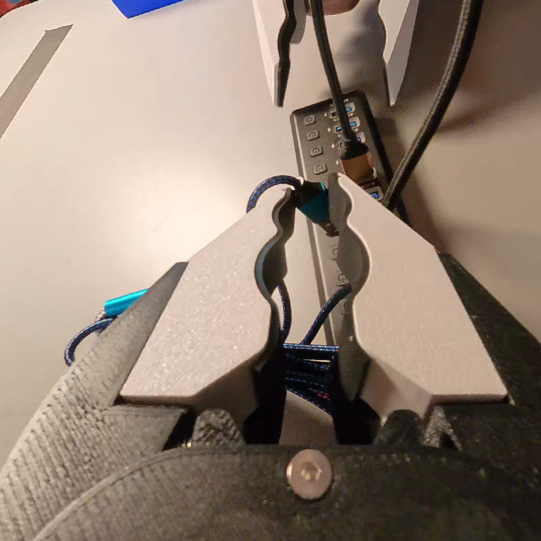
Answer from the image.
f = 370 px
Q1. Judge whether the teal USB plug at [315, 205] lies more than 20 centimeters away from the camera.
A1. Nope

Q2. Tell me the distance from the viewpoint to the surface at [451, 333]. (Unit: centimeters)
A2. 7.4 centimeters

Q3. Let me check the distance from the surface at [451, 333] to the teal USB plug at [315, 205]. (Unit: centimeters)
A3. 8.0 centimeters

